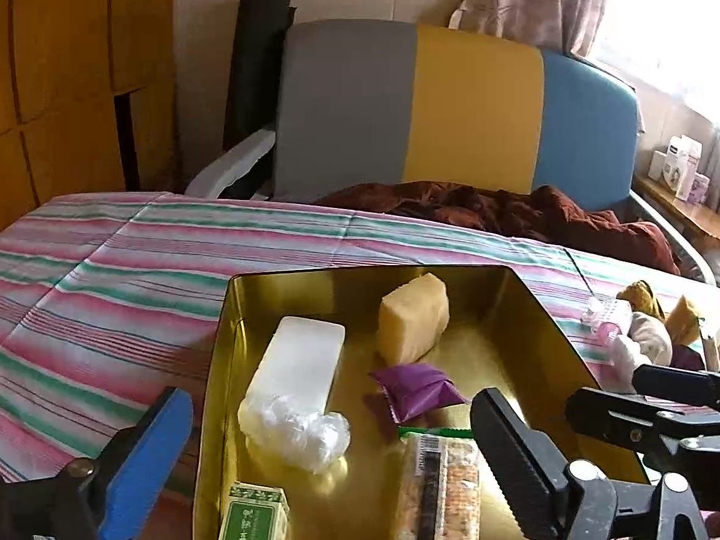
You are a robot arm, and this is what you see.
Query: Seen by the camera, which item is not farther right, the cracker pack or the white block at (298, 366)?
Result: the white block
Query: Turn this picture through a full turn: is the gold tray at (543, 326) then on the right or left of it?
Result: right
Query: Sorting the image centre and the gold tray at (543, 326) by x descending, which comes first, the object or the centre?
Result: the object
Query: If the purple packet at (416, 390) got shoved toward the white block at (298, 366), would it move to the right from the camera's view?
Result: no
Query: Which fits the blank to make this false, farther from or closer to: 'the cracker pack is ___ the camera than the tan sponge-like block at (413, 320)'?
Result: farther from
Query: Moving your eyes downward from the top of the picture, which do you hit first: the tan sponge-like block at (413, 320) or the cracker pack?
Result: the tan sponge-like block
